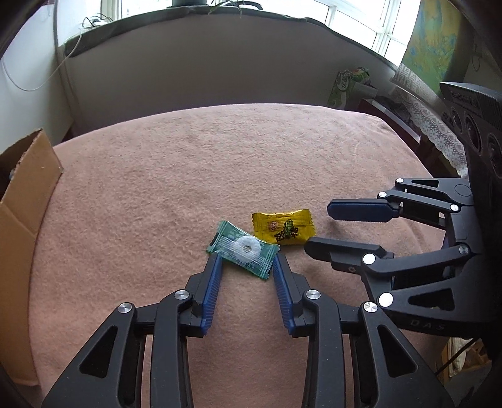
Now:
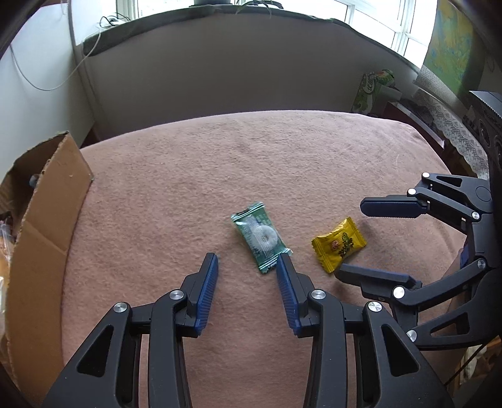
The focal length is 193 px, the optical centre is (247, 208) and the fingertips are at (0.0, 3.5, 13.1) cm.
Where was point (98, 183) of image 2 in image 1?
[66, 175]
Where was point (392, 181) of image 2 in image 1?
[346, 166]
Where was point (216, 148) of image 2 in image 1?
[167, 140]
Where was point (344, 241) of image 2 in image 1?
[285, 226]
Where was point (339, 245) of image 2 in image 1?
[279, 228]
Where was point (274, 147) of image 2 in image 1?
[221, 136]
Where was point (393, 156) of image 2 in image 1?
[352, 144]
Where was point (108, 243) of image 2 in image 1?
[69, 225]
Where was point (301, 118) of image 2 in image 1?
[255, 110]
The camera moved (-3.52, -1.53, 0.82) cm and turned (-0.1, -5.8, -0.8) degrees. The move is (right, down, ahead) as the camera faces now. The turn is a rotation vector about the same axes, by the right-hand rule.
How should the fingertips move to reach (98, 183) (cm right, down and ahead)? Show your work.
Same point in image 1: (66, 175)
Lens distortion: too large to triangulate
Depth by eye ~ 15.8 cm
Right of the camera ~ -15.7 cm
Down from the camera ~ -2.7 cm
Offset = (right, down, depth) - fingertips = (-15.7, -2.7, 15.8) - (0.0, 3.5, 13.1) = (-15.7, -6.2, 2.7) cm
Between the fingers? no
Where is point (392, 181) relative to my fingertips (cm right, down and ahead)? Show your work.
Same point in image 1: (346, 166)
Lens distortion: too large to triangulate
Depth by eye ~ 18.3 cm
Right of the camera ~ 17.4 cm
Down from the camera ~ -3.2 cm
Offset = (right, down, depth) - fingertips = (17.4, -3.2, 18.3) - (0.0, 3.5, 13.1) = (17.4, -6.7, 5.2) cm
Between the fingers? no
